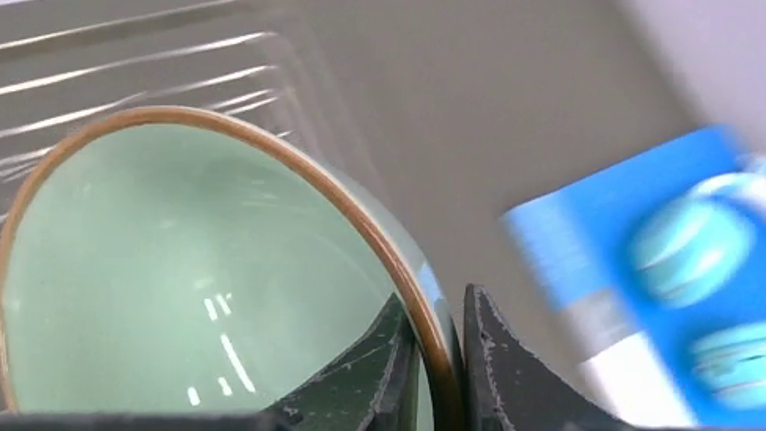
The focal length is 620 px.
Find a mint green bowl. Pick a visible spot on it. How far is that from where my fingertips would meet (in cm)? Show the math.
Where the fingertips would meet: pixel (443, 299), depth: about 14.9 cm
Mint green bowl: pixel (187, 266), depth: about 14.7 cm
Ahead = object depth - fingertip depth = 14.7 - 14.9 = -0.2 cm
Right of the fingertips: about -6.1 cm
Down from the fingertips: about -0.8 cm
Straight-line distance = sqrt(ahead^2 + right^2 + down^2) = sqrt((-0.2)^2 + (-6.1)^2 + (-0.8)^2) = 6.2 cm
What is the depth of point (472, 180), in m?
0.501
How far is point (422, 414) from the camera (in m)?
0.119
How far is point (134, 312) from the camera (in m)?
0.144
